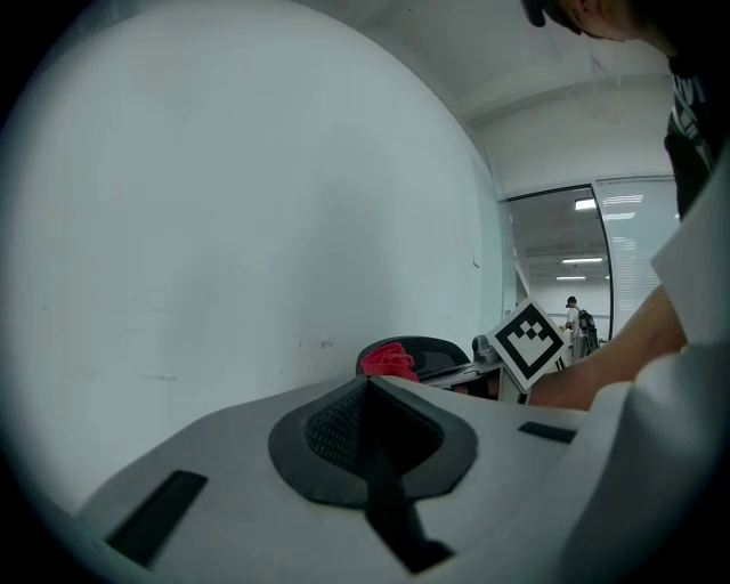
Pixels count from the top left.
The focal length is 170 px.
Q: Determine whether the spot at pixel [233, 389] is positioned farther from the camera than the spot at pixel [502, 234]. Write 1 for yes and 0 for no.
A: 0
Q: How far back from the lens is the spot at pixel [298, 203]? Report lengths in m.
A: 0.292 m.
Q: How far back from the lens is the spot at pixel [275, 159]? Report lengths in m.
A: 0.259 m.
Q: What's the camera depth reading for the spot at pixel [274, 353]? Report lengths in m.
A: 0.263 m.
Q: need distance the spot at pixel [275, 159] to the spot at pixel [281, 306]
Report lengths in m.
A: 0.281 m.
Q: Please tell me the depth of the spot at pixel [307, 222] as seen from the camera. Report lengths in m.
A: 0.303 m.
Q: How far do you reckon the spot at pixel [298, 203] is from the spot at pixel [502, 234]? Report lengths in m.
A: 1.523 m.
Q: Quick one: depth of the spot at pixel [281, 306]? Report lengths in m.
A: 0.274 m.
